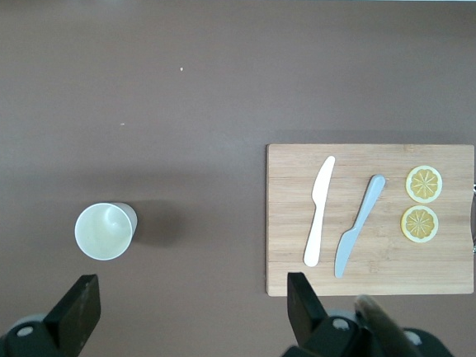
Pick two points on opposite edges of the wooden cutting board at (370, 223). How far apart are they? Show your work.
True size ≈ 23.5 cm
Opposite edges: (370, 144), (370, 293)
Size in the image = 293 - 144 = 149 px
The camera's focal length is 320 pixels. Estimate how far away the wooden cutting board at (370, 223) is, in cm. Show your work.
Depth = focal length * true size / size in the image = 320 * 23.5 / 149 = 50.5 cm
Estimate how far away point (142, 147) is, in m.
0.503
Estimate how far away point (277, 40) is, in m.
0.508
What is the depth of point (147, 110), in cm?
50.3
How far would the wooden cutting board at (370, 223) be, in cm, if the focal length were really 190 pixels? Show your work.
Depth = focal length * true size / size in the image = 190 * 23.5 / 149 = 30.0 cm
